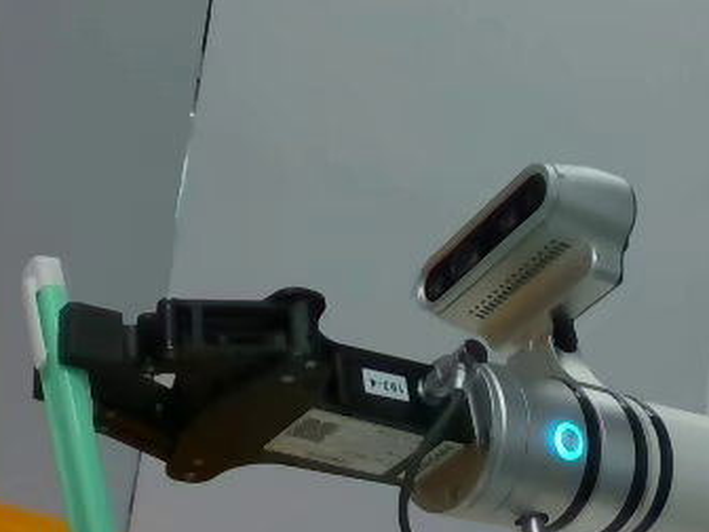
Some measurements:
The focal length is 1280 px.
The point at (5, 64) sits 73.4 centimeters from the camera.
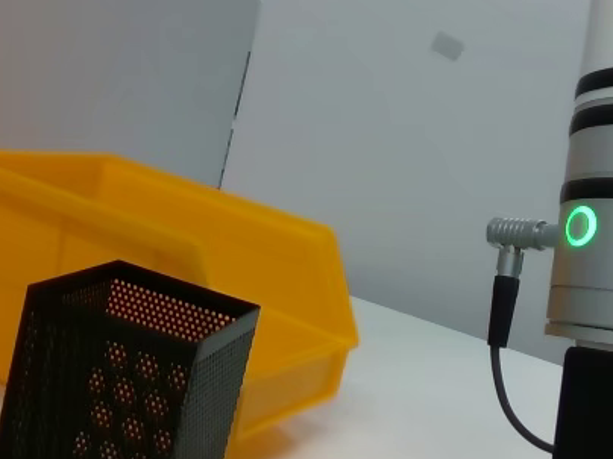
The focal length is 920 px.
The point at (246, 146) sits 97.6 centimeters from the camera.
